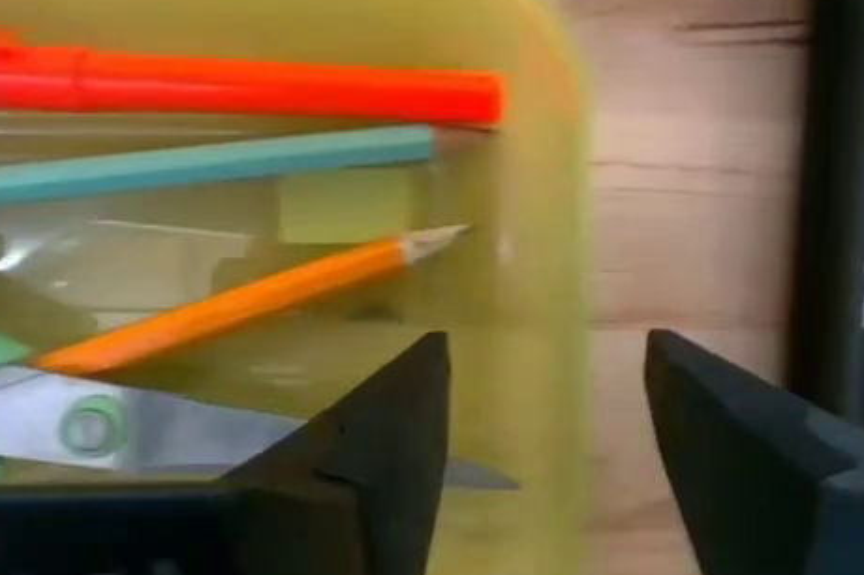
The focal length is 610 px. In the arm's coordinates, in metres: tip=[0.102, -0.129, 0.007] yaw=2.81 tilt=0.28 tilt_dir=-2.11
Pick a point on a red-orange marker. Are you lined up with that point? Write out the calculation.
Red-orange marker: pixel (209, 89)
Where the gripper would land: (545, 328)
Offset right in the picture ≈ -0.063 m
Offset up in the picture ≈ 0.047 m
Picture right, in the arm's axes = (cos(yaw), sin(yaw)) = (cos(2.81), sin(2.81)) = (-0.946, 0.326)
Picture up, in the arm's axes = (-sin(yaw), cos(yaw)) = (-0.326, -0.946)
Move = offset right × picture right + offset up × picture up = -0.063 × (-0.946, 0.326) + 0.047 × (-0.326, -0.946) = (0.044, -0.065) m
Goal = tip + move = (0.102, -0.129) + (0.044, -0.065) = (0.146, -0.194) m
Length of the move = √(0.044² + (-0.065)²) = 0.078 m
Lined up (within 0.02 m)? 0.078 ≥ 0.02, so no
